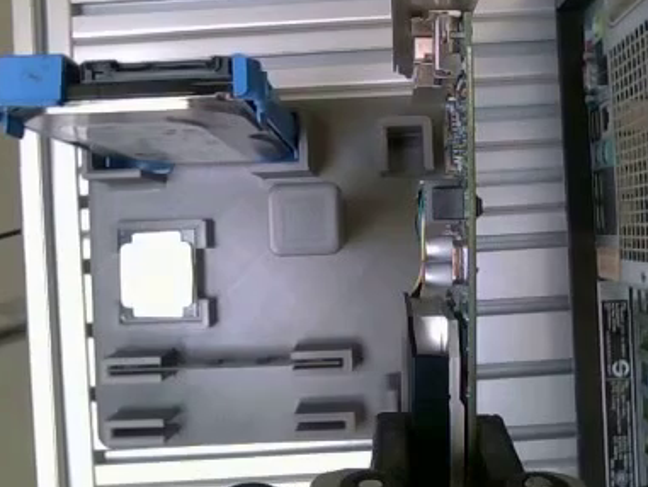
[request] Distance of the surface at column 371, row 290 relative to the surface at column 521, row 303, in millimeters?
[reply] ~92 mm.
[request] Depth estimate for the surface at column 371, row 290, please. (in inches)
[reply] ~16.0 in.
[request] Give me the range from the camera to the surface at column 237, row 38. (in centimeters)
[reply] ~41.9 cm.
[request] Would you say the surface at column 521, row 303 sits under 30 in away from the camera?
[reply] Yes.
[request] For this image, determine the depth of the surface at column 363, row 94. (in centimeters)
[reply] ~40.9 cm.
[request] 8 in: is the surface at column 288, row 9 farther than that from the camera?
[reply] Yes.
